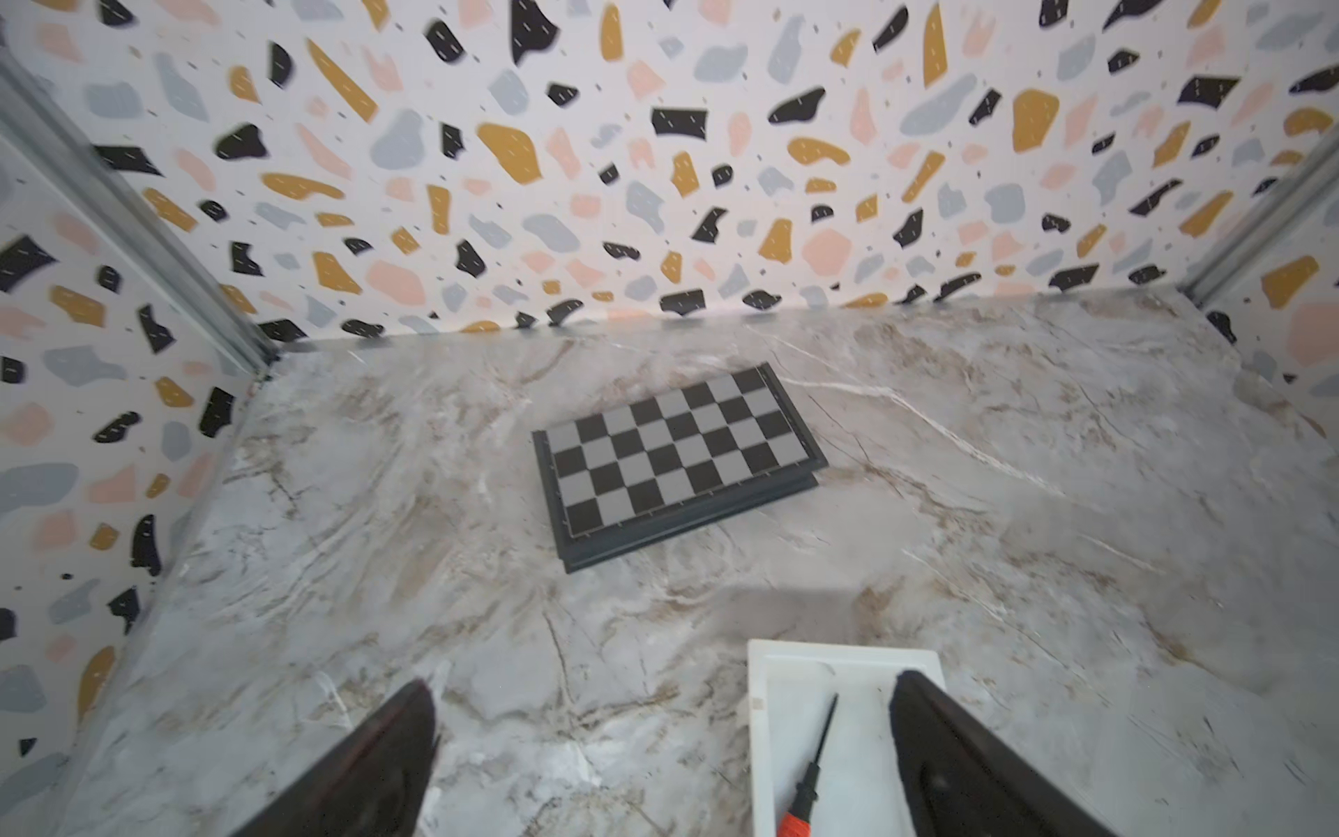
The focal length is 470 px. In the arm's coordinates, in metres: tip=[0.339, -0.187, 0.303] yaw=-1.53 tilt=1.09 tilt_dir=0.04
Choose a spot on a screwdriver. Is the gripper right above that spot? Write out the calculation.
Screwdriver: at (806, 792)
Going straight down, the gripper lands at: (658, 775)
Gap right in the picture ≈ 0.099 m
Gap up in the picture ≈ -0.011 m
Picture right, in the arm's axes = (cos(yaw), sin(yaw)) = (cos(-1.53), sin(-1.53)) = (0.041, -0.999)
Picture up, in the arm's axes = (-sin(yaw), cos(yaw)) = (0.999, 0.041)
Move = gap right · picture right + gap up · picture up = 0.099 · (0.041, -0.999) + (-0.011) · (0.999, 0.041) = (-0.007, -0.099) m
New position = tip + move = (0.339, -0.187) + (-0.007, -0.099) = (0.332, -0.286) m
Length of the move = √((-0.007)² + (-0.099)²) = 0.099 m
Lined up (within 0.02 m)? 0.099 ≥ 0.02, so no
